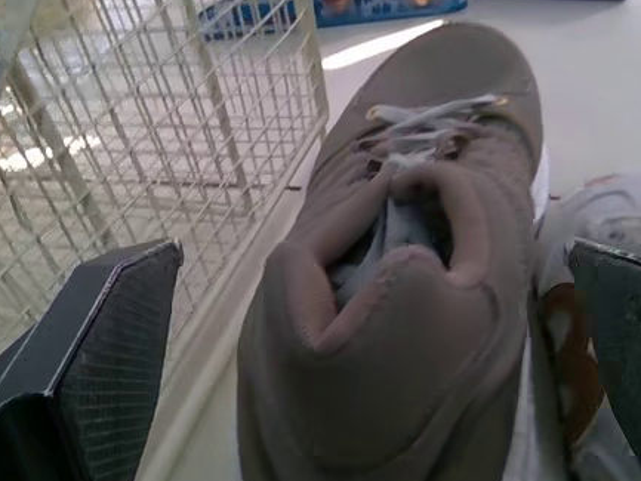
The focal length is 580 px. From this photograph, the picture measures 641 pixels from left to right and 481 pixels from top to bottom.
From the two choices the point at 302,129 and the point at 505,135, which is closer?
the point at 505,135

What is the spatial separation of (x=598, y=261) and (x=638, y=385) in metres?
0.022

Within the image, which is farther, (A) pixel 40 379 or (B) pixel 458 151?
(B) pixel 458 151

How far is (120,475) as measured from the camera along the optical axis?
7.3 centimetres

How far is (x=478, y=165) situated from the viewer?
0.481 ft

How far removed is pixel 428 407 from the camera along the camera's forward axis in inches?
3.60

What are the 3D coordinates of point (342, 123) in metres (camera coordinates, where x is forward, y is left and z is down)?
(0.203, -0.008, -0.041)

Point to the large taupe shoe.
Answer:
(403, 273)

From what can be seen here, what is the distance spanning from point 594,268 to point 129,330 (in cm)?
7.4

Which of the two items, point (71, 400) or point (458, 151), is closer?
point (71, 400)

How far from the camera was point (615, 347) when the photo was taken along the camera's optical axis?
0.087m

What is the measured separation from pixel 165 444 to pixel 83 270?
13.7 centimetres

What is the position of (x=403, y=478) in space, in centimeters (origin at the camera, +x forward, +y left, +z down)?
(8.9, -1.3, 3.7)

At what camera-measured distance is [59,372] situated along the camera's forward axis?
6.1cm

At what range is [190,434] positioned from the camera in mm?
201

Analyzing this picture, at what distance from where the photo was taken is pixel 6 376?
6.1cm

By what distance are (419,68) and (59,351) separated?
0.180 meters

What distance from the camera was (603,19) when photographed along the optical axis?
0.415 m
